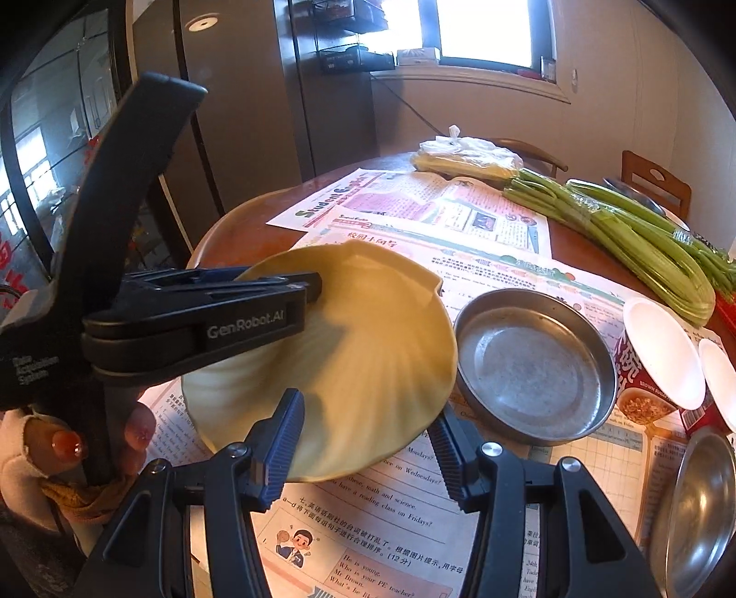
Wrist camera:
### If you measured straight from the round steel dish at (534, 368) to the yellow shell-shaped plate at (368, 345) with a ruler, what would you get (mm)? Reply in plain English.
Estimated: 132 millimetres.

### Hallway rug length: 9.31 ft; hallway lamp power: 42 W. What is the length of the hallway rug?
The hallway rug is 9.31 ft long.

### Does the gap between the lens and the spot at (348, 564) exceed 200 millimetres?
no

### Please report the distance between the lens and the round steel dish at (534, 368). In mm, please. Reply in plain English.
183 millimetres, roughly.

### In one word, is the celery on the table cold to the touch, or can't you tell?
Unknown

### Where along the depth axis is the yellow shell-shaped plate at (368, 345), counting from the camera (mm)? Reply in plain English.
About 145 millimetres.

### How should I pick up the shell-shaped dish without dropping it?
Grip it firmly by the rim and keep it level as you lift it.

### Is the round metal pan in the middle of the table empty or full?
The round metal pan is empty.

